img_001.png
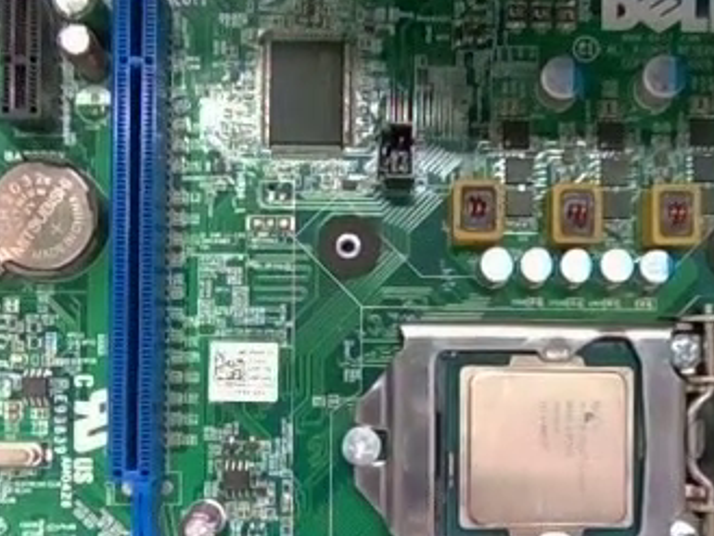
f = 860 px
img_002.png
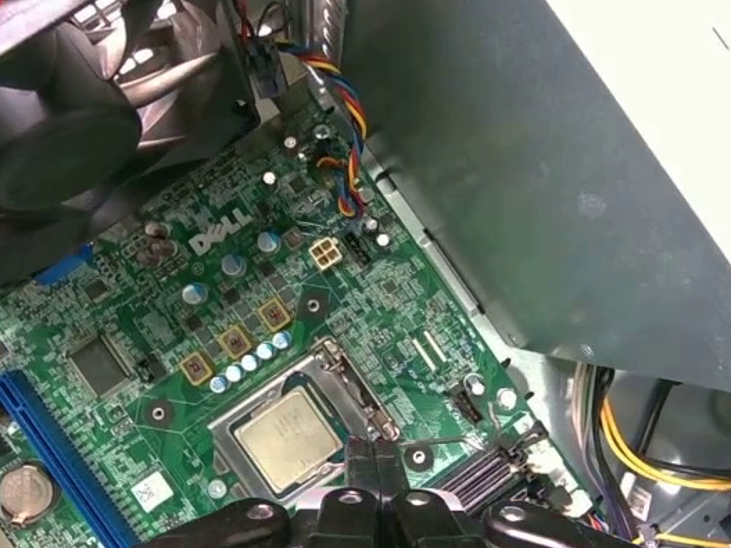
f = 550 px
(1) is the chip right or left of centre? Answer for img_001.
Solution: right
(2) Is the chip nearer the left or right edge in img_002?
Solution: left
